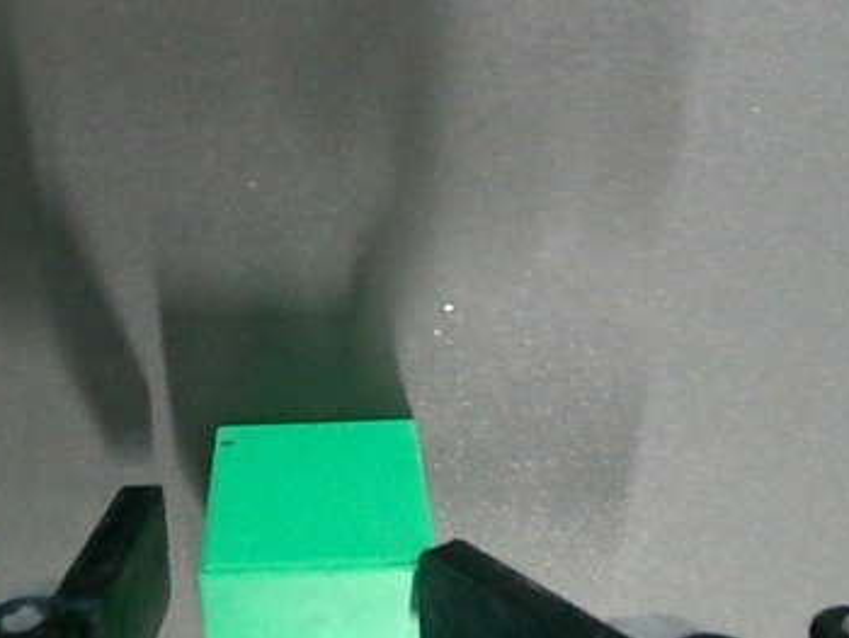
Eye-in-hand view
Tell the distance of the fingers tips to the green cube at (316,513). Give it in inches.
1.2 in
